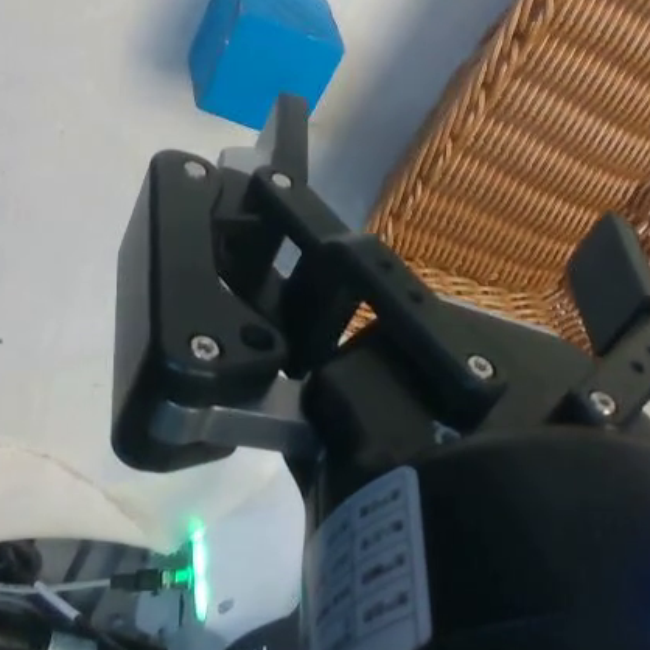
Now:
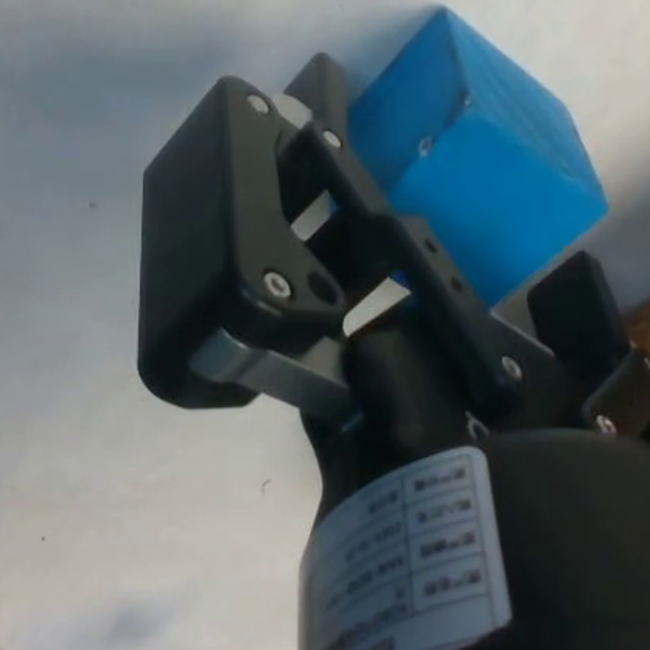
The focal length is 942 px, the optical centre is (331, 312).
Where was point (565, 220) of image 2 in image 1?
[322, 63]
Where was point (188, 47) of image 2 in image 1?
[89, 19]
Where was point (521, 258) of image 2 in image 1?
[307, 93]
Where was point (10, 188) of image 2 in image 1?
[9, 134]
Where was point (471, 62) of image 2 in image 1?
out of view
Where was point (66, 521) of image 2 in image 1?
[106, 368]
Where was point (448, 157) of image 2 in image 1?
[241, 42]
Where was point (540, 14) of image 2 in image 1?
out of view
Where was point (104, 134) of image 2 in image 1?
[56, 85]
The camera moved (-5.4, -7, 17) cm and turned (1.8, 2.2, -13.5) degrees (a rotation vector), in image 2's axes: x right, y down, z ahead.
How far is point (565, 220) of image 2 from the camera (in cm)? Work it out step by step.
Match in image 1: (322, 63)
Lens distortion: small
Without the rotation = (322, 63) rotated by (-1.8, -2.2, 13.5) degrees = (341, 95)
Shift in x = 341 - 565 = -224 px
Pixels from centre = 341 - 331 = 10 px
Depth = (focal length * move right - pixels from centre * move ahead) / shift = (942 * (-5.4) - 10 * 17) / (-224) = (-5086.8 - 170) / (-224) = -5256.8 / (-224) = 23.5 cm
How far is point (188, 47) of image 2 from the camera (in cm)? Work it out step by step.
Match in image 1: (89, 19)
Lens distortion: small
Without the rotation = (89, 19) rotated by (-1.8, -2.2, 13.5) degrees = (125, -4)
Shift in x = 125 - 188 = -63 px
Pixels from centre = 125 - 331 = -206 px
Depth = (focal length * move right - pixels from centre * move ahead) / shift = (942 * (-5.4) - (-206) * 17) / (-63) = (-5086.8 - (-3502)) / (-63) = -1584.8 / (-63) = 25.2 cm
